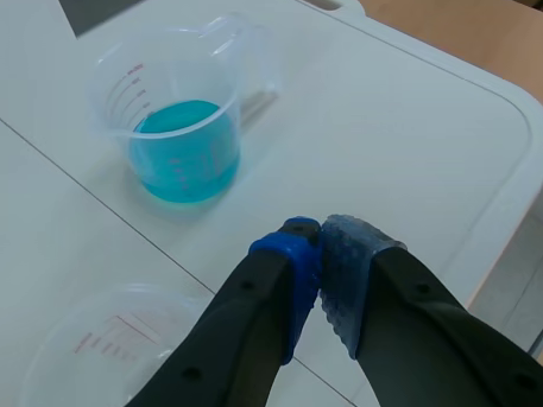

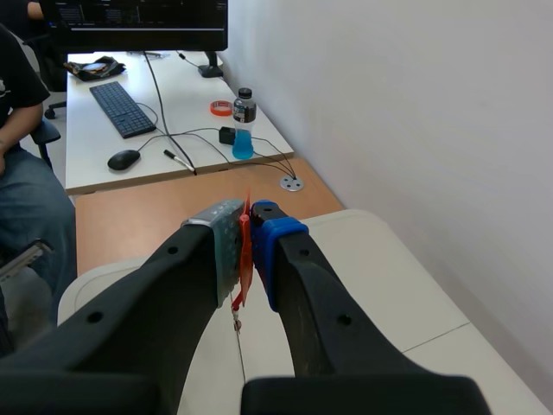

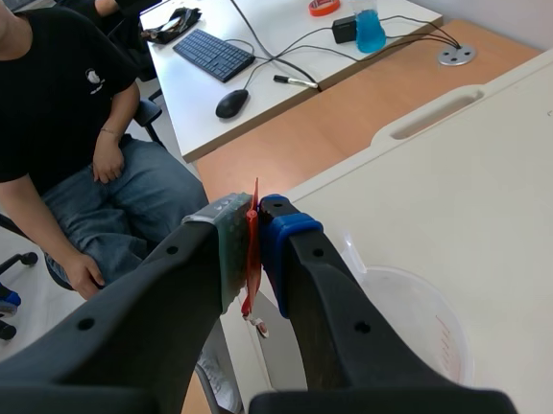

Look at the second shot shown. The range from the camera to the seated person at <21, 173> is 1.121 m.
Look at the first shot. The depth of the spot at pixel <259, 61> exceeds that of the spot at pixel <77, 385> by 0.173 m.
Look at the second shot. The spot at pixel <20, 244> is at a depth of 1.134 m.
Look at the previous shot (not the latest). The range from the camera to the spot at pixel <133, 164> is 1.008 m.
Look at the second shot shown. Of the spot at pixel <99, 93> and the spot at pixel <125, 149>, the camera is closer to the spot at pixel <125, 149>.
